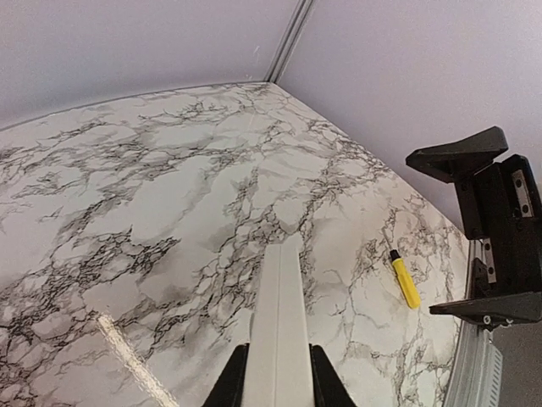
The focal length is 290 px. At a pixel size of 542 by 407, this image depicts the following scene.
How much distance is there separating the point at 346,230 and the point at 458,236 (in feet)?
1.198

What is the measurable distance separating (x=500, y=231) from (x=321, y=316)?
0.689 feet

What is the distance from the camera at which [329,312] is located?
1.037 ft

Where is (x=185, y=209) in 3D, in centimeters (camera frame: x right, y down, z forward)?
(-11.1, 0.0, 34.0)

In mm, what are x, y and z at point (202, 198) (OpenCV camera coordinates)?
(-95, -14, 365)

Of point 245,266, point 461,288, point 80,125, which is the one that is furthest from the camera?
point 461,288

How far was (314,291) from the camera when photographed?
33.0 cm

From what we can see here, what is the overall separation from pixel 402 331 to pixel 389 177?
40.1cm

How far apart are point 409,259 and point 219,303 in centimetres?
33.4

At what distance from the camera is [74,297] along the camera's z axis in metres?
0.213

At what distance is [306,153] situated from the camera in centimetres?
55.5

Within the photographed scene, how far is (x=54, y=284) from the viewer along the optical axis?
0.210 metres

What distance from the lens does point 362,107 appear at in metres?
0.701

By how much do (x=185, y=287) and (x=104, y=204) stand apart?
140 mm

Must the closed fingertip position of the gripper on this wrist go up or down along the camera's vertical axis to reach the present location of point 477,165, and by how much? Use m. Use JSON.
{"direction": "up", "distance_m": 0.086}

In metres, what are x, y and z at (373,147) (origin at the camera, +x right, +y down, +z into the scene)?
(0.258, -0.166, 0.721)

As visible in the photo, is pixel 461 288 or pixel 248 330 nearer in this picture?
pixel 248 330

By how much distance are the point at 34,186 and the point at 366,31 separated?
2.498 feet

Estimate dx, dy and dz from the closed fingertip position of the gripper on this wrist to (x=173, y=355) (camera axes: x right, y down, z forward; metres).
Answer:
(-0.092, 0.075, 0.126)

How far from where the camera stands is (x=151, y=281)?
259 millimetres

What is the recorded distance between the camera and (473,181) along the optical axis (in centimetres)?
19.5

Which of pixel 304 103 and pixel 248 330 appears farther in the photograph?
pixel 304 103

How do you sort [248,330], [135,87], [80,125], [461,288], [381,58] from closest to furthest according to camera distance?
[248,330]
[80,125]
[461,288]
[135,87]
[381,58]

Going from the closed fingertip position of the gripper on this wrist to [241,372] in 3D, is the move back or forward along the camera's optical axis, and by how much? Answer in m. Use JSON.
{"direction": "back", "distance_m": 0.018}

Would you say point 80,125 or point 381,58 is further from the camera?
point 381,58

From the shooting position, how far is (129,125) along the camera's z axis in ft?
1.339

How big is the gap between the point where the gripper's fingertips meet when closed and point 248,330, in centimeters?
18.6
